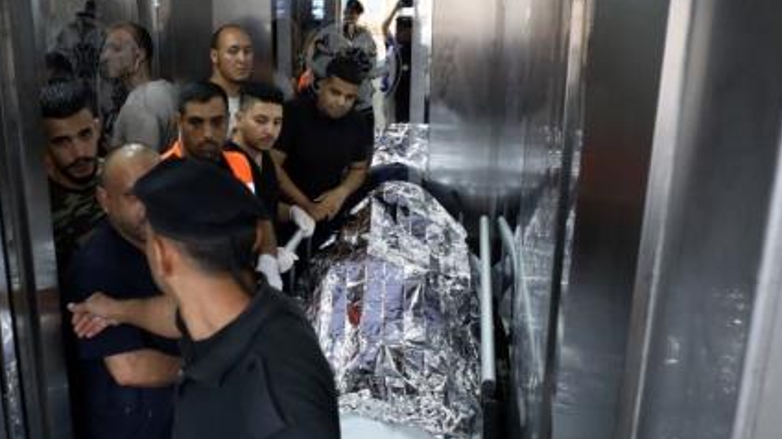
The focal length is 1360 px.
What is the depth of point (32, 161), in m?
2.769
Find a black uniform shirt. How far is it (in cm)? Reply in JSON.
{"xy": [104, 401], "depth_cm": 330.2}
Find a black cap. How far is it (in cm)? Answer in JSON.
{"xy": [196, 200], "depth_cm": 266.3}
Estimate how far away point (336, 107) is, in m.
4.875
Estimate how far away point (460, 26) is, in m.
4.812
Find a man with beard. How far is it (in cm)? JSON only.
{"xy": [220, 154], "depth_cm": 417.1}
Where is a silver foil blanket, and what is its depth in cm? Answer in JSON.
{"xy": [401, 314], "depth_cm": 373.7}
